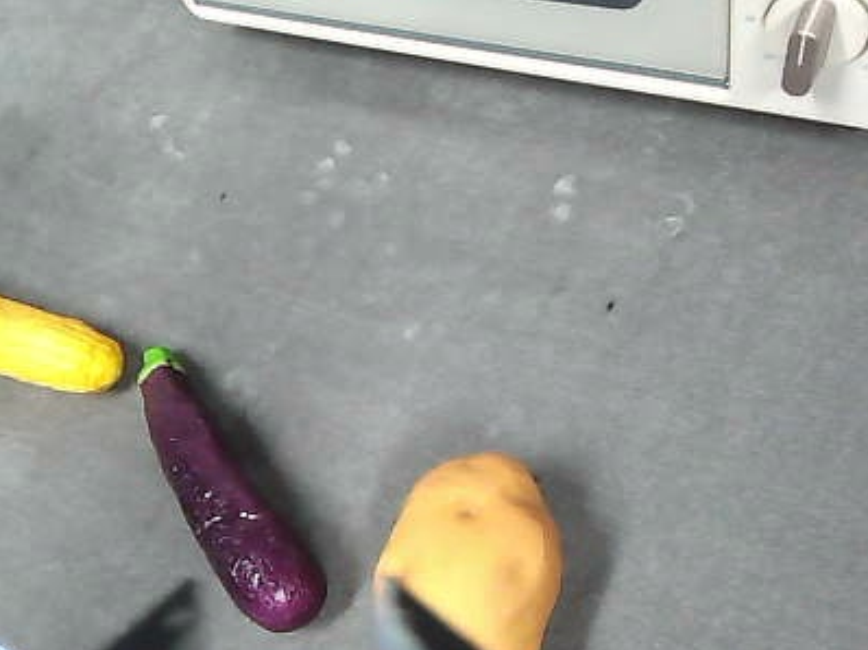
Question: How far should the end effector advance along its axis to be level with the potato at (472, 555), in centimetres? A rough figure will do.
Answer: about 18 centimetres

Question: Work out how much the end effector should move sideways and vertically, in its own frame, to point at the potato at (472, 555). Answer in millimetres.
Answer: right: 63 millimetres / down: 96 millimetres

